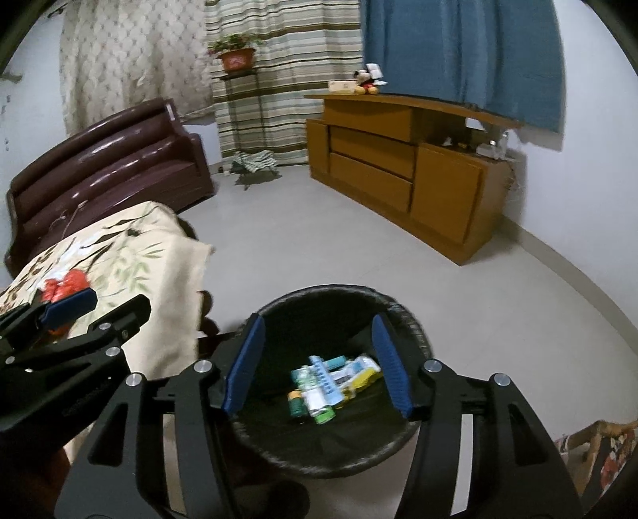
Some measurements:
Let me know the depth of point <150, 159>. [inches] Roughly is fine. About 63 inches from the camera.
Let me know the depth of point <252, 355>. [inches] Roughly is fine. About 4 inches from the camera.
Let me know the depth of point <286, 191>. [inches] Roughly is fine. About 69 inches from the camera.
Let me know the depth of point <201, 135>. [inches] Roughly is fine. About 79 inches from the camera.
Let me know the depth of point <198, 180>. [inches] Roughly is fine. About 65 inches from the camera.
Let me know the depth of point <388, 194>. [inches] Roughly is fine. About 49 inches from the camera.
